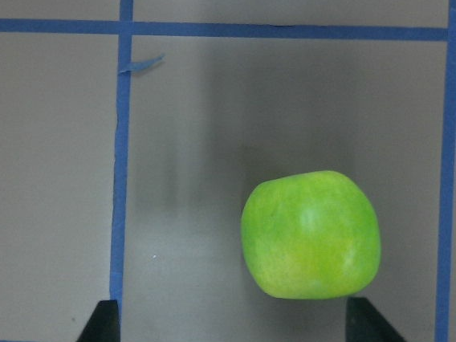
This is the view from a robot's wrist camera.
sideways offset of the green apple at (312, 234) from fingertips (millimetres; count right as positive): 46
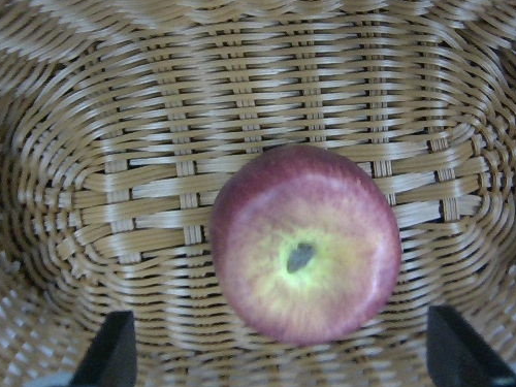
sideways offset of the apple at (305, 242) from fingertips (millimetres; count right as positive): 11
